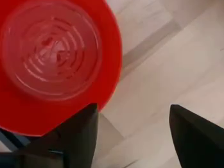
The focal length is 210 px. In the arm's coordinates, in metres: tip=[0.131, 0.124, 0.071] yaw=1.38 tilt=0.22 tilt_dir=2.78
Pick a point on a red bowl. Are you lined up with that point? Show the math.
Red bowl: at (32, 45)
Spot straight below the gripper: (122, 85)
Error right in the picture ≈ -0.077 m
Error up in the picture ≈ 0.036 m
Picture right, in the arm's axes = (cos(yaw), sin(yaw)) = (cos(1.38), sin(1.38)) = (0.190, 0.982)
Picture up, in the arm's axes = (-sin(yaw), cos(yaw)) = (-0.982, 0.190)
Move = error right × picture right + error up × picture up = -0.077 × (0.190, 0.982) + 0.036 × (-0.982, 0.190) = (-0.050, -0.069) m
Target = tip + move = (0.131, 0.124) + (-0.050, -0.069) = (0.081, 0.055) m
Distance to move = √((-0.050)² + (-0.069)²) = 0.085 m
Lined up (within 0.02 m)? 0.085 ≥ 0.02, so no
